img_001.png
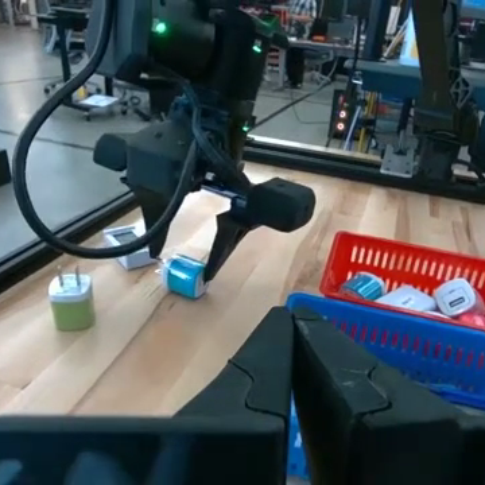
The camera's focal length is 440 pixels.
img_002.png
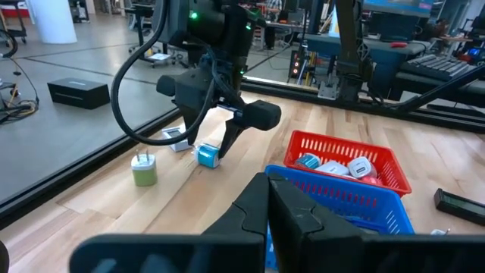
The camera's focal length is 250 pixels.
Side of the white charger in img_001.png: right.
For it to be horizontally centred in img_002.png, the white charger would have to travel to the left.
